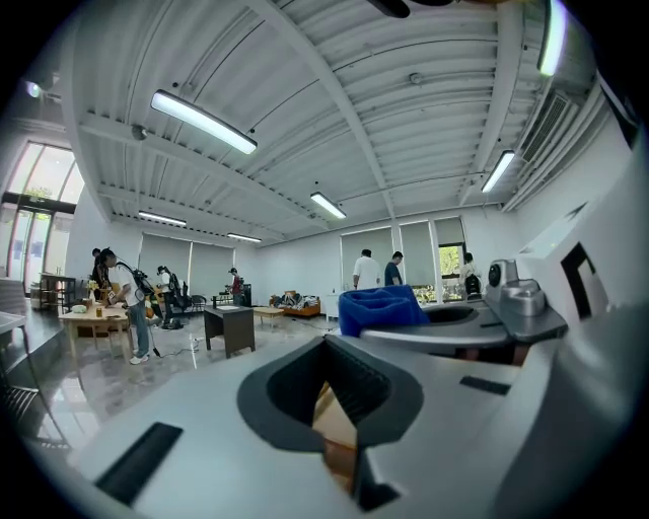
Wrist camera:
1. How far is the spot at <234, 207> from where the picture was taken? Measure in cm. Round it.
330
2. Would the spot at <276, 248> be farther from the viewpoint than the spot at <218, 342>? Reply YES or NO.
YES
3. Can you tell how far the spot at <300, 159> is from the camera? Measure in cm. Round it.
205
